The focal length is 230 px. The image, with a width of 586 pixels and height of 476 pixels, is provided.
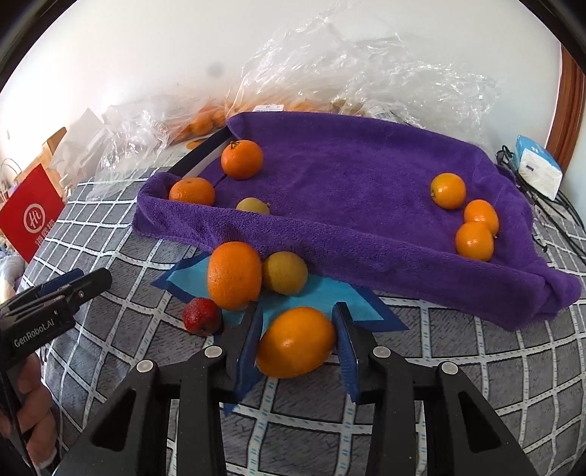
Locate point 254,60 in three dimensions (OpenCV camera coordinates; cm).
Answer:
(-6.5, -29.9, 30.1)

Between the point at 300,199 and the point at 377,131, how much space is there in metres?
0.147

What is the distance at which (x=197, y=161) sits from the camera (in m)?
0.234

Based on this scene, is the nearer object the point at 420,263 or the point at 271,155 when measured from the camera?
the point at 420,263

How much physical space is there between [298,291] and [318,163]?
0.148 meters

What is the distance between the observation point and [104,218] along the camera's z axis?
0.715 ft

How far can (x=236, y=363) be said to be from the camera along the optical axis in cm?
7.0

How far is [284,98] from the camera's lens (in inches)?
12.55

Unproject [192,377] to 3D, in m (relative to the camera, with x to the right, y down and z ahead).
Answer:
(-0.033, 0.044, 0.059)

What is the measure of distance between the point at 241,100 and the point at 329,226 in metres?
0.324

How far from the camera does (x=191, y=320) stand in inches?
4.49

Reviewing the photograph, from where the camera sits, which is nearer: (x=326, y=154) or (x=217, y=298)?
(x=217, y=298)

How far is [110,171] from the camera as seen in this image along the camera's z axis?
0.883 ft

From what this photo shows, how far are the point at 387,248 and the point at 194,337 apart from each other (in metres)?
0.123

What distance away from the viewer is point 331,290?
5.53 inches

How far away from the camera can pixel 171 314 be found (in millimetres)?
133

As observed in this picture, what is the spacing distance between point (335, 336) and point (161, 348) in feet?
0.348

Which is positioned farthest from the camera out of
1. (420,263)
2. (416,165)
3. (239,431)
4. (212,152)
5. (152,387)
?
(212,152)

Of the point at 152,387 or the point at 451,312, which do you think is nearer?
the point at 152,387

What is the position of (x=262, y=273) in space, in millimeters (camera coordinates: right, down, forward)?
(-17, 20, 130)

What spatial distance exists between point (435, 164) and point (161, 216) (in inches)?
11.43

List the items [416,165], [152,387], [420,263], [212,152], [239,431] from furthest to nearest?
[212,152]
[416,165]
[420,263]
[239,431]
[152,387]

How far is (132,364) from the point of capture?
0.345 ft
